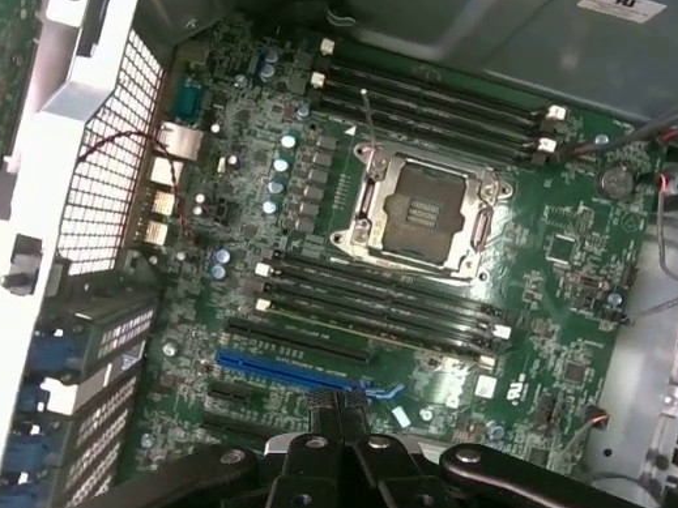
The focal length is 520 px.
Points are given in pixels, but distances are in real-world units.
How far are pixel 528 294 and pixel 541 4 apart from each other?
17.4cm

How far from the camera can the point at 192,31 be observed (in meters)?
0.26

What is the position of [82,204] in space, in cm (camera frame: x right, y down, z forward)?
(-11.0, -2.1, 21.5)

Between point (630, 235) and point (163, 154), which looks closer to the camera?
point (163, 154)

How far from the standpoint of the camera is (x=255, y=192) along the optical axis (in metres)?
0.32

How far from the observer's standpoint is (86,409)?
0.23 m

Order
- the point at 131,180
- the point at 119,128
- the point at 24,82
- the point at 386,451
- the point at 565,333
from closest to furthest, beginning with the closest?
1. the point at 386,451
2. the point at 119,128
3. the point at 131,180
4. the point at 24,82
5. the point at 565,333

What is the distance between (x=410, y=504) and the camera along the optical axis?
0.08m

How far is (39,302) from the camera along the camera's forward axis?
0.17 meters

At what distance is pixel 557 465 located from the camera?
34.1cm

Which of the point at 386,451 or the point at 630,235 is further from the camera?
the point at 630,235

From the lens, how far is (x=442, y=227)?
32.8 cm

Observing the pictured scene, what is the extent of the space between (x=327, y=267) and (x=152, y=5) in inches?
6.77

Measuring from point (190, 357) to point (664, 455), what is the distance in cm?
32.4

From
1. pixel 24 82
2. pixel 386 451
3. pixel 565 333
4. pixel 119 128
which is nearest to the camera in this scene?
pixel 386 451

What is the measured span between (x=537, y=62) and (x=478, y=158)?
0.211ft

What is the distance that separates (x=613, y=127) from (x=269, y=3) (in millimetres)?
231

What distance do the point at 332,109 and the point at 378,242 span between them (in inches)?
3.44

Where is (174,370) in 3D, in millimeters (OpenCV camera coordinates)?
(-104, 73, 319)

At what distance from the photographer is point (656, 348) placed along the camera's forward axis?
0.36 metres

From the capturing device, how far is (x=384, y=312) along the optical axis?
326 mm

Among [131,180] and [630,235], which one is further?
[630,235]

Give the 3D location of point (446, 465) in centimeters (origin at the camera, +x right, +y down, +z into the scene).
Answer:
(2.1, 4.2, 10.4)
